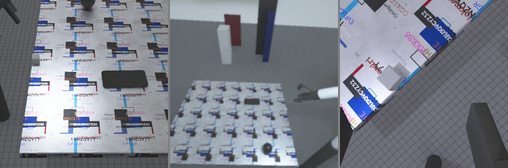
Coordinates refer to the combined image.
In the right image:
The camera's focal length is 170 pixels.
**How far apart are the jaw tips and the cube in m?**
0.138 metres.

